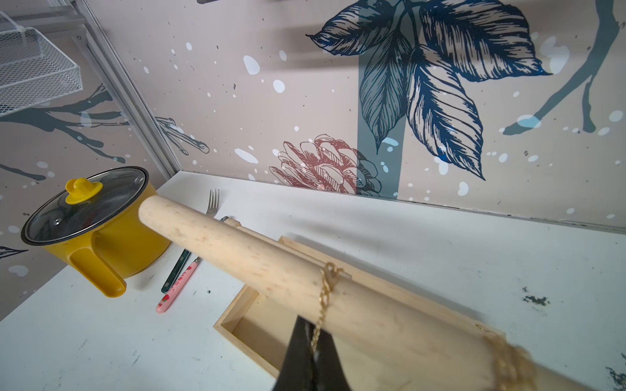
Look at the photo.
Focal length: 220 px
Prompt: Which has the lower depth value, the dowel bar at (237, 251) or the yellow pot at (102, 230)?
Response: dowel bar

Prompt: Please tell me the depth of the point at (352, 57) as seen from the camera. Measure in inches. Number only.
Response: 13.9

Prompt: how far away is the point at (65, 36) from the camera in this shot
Measure in inches. Number only.
Response: 16.1

Prompt: Less than 40 inches between the lens and the point at (297, 104)?
Response: yes

Prompt: How far from the camera would you say the point at (100, 310) is in inches? Number only.
Response: 13.9

Prompt: Camera-to-point at (284, 65) range in inches? Number only.
Response: 15.6

Prompt: what depth is the point at (541, 195) at
Measure in inches. Number only.
Response: 14.8

Prompt: Please tell me the depth of the point at (134, 37) as seen from the camera. Measure in inches. Number only.
Response: 17.9

